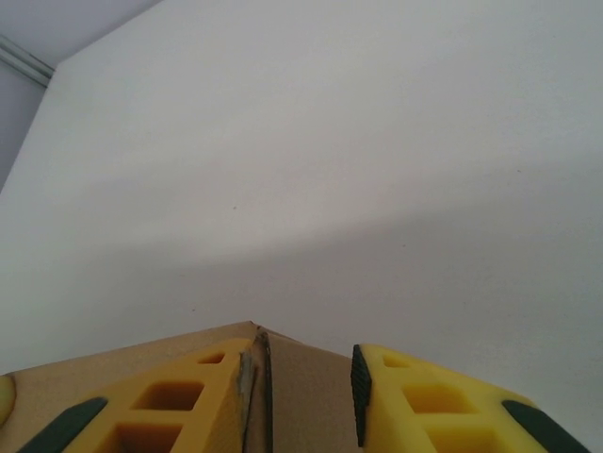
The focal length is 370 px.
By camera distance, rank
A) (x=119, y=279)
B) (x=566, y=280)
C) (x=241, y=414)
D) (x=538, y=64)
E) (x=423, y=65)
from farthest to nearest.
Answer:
(x=119, y=279) > (x=423, y=65) > (x=538, y=64) > (x=566, y=280) > (x=241, y=414)

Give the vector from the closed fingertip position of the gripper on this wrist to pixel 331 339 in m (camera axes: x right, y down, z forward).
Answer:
(0.013, 0.022, 0.094)

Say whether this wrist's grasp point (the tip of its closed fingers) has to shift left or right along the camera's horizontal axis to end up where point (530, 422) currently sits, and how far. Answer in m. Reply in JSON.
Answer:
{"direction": "right", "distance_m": 0.035}

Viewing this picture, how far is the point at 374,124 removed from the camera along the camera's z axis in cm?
22.1

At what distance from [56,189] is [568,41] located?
483 mm

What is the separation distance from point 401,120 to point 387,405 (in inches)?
7.07

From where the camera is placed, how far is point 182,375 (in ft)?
0.244

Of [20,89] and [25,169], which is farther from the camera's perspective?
[20,89]

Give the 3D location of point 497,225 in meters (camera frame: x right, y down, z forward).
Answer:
(0.088, 0.000, 0.166)

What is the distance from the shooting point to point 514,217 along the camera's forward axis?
6.42 inches

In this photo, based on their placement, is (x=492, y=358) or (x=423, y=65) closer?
(x=492, y=358)

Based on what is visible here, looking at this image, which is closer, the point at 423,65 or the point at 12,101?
the point at 423,65

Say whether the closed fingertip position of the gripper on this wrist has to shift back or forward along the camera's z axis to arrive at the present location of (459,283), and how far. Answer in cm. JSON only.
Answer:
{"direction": "forward", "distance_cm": 7.2}

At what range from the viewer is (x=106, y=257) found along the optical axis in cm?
31.8

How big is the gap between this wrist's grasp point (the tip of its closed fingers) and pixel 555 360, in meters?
0.106

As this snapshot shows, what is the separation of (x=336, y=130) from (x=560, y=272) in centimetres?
14.3

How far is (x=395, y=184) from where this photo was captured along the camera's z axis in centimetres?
20.0

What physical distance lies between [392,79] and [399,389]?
200 millimetres

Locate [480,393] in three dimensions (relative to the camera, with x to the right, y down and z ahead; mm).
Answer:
(33, 31, 67)

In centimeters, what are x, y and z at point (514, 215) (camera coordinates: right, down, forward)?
(9.4, -0.5, 16.3)

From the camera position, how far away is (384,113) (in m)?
0.219

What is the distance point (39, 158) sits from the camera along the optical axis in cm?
48.4

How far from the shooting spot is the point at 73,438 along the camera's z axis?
55mm

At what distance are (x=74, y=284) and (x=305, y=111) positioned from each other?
10.13 inches

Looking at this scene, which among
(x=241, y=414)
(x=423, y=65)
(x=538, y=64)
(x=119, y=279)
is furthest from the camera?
(x=119, y=279)

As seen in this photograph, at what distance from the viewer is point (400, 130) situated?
8.25 inches

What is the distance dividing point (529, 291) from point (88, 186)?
0.400m
